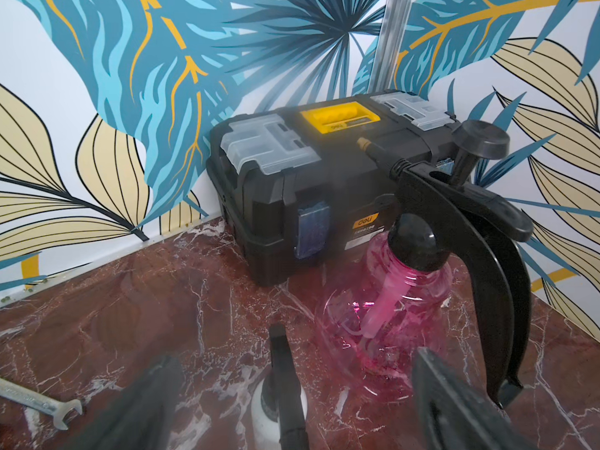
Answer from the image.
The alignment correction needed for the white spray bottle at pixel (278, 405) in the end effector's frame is 0.010 m to the left and 0.092 m down.
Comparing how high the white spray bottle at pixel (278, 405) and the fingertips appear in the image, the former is lower.
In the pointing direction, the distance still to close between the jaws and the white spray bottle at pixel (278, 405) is 0.038 m.
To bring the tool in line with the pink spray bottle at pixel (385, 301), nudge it right.
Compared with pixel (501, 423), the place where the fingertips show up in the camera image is higher.
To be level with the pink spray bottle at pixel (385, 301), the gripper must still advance 0.138 m.
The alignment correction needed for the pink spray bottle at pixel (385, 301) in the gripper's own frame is 0.086 m to the right and 0.113 m down.
